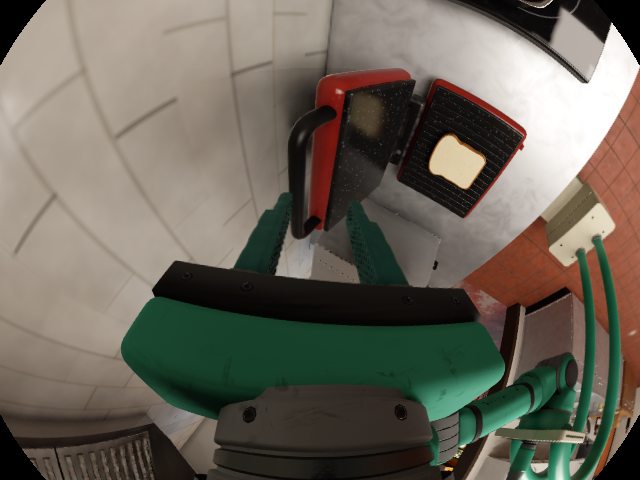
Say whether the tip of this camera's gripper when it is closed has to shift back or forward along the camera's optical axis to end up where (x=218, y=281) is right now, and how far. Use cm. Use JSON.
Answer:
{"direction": "back", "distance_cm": 13.5}

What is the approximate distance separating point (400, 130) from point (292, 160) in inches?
11.56

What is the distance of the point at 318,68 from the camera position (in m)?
0.423

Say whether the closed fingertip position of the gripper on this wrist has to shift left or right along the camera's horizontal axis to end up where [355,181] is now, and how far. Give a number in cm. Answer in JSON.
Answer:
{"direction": "right", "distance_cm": 6.3}

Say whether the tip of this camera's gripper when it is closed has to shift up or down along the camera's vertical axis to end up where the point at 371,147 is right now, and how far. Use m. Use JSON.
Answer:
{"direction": "up", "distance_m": 0.122}

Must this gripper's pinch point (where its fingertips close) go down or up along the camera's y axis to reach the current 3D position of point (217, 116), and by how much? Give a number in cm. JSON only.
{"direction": "up", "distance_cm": 16.9}

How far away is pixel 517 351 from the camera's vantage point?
1322 millimetres

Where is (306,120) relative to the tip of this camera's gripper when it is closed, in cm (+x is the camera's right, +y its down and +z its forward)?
(-1.4, -9.3, -0.3)

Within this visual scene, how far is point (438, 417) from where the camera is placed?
0.062 meters

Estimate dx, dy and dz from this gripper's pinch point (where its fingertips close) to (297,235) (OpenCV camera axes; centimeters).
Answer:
(-3.6, 2.3, 14.8)

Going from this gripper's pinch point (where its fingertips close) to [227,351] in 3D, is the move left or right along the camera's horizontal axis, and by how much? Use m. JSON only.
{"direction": "left", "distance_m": 0.024}

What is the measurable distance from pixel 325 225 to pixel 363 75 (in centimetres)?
27.0

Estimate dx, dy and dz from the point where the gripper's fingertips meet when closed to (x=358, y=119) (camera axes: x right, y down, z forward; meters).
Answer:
(0.049, -0.122, 0.039)

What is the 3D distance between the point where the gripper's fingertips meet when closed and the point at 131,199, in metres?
0.266

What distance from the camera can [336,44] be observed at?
37.9 cm

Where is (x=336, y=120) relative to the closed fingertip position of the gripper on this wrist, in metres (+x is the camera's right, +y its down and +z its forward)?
(0.020, -0.113, 0.029)

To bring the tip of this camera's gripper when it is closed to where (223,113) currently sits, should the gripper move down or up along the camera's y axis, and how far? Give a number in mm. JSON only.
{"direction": "up", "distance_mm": 178}

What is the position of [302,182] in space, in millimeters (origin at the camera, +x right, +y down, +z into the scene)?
(-21, -70, 260)

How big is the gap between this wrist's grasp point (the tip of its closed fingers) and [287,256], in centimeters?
77.2

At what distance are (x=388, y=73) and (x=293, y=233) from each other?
0.296 m
